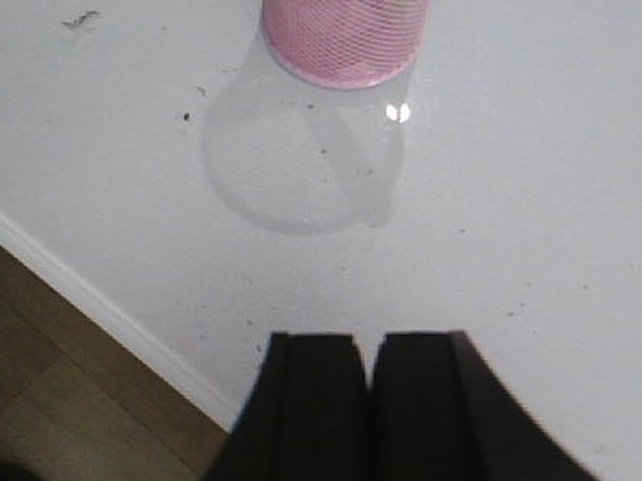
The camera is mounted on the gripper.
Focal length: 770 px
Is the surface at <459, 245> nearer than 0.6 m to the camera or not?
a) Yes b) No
a
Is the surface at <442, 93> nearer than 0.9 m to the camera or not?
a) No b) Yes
b
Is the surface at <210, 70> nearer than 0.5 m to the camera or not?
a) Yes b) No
a
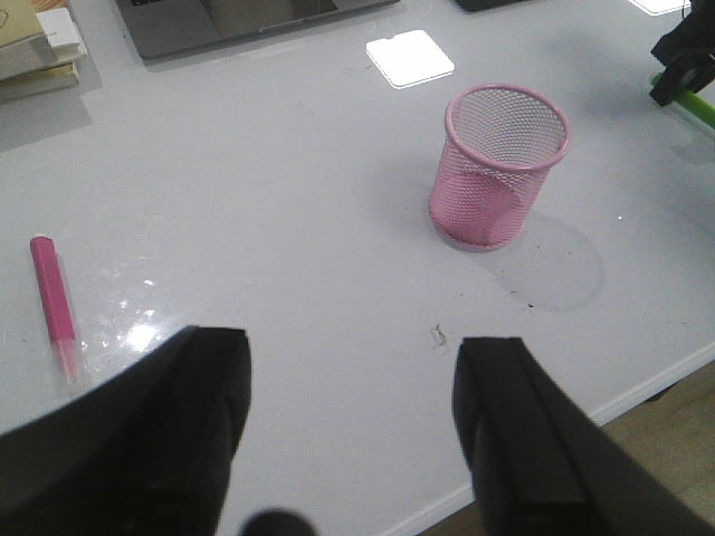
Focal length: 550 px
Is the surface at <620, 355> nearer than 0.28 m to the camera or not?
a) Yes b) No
b
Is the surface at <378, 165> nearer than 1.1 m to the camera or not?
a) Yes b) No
a
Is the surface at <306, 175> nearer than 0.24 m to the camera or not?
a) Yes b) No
b
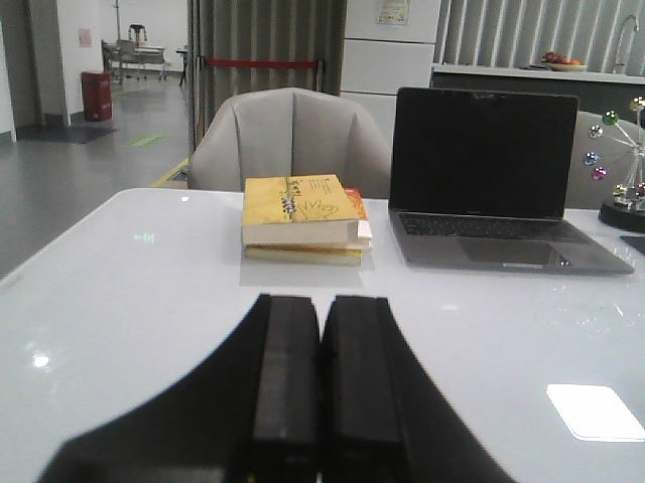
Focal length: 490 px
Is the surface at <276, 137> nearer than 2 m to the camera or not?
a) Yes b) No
a
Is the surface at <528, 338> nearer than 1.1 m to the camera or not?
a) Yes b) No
a
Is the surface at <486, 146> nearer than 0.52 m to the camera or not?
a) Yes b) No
b
